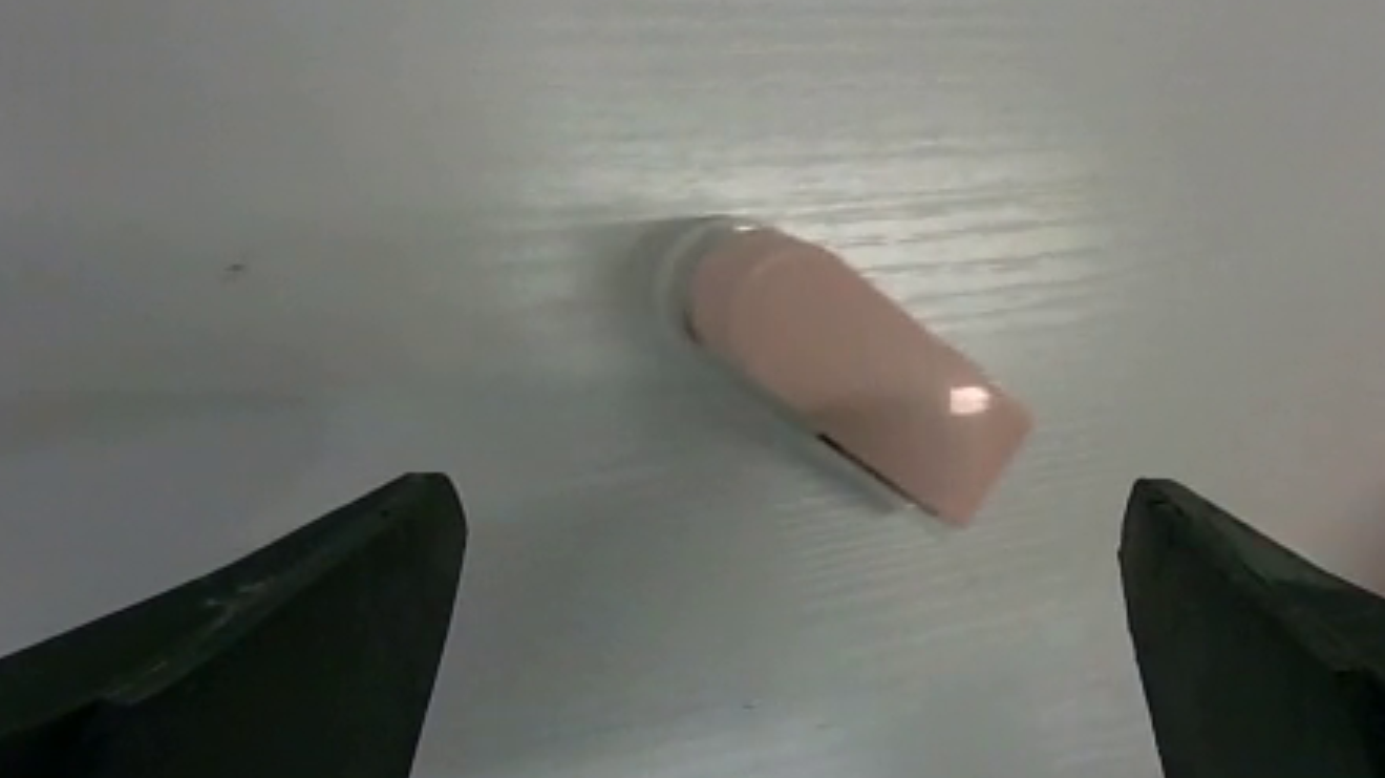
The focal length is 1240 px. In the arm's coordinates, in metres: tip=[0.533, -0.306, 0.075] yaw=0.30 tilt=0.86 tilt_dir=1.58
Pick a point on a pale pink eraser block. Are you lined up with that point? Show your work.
Pale pink eraser block: pixel (842, 373)
Where the gripper would land if lowered vertically: (679, 431)
Error right in the picture ≈ 0.016 m
Error up in the picture ≈ 0.013 m
Picture right, in the arm's axes = (cos(yaw), sin(yaw)) = (cos(0.30), sin(0.30)) = (0.955, 0.296)
Picture up, in the arm's axes = (-sin(yaw), cos(yaw)) = (-0.296, 0.955)
Move = error right × picture right + error up × picture up = 0.016 × (0.955, 0.296) + 0.013 × (-0.296, 0.955) = (0.011, 0.017) m
Target = tip + move = (0.533, -0.306) + (0.011, 0.017) = (0.544, -0.289) m
Length of the move = √(0.011² + 0.017²) = 0.02025 m
Lined up (within 0.02 m)? 0.02025 ≥ 0.02, so no
